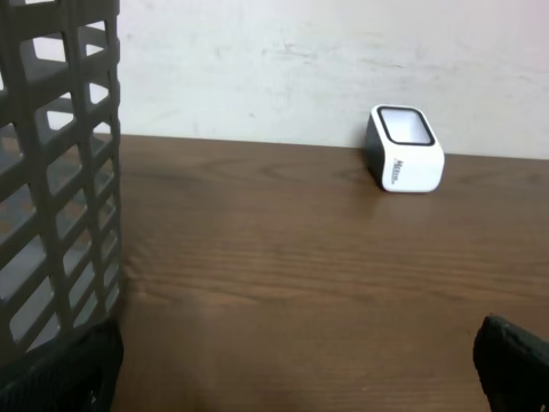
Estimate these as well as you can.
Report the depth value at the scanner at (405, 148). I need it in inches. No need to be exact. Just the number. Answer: 19
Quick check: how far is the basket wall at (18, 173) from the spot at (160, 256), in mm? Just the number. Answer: 232
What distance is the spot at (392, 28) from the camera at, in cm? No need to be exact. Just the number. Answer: 51
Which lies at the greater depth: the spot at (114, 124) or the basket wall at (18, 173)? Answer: spot at (114, 124)
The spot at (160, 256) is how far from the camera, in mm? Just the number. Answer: 358
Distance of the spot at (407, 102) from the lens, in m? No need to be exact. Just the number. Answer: 0.57
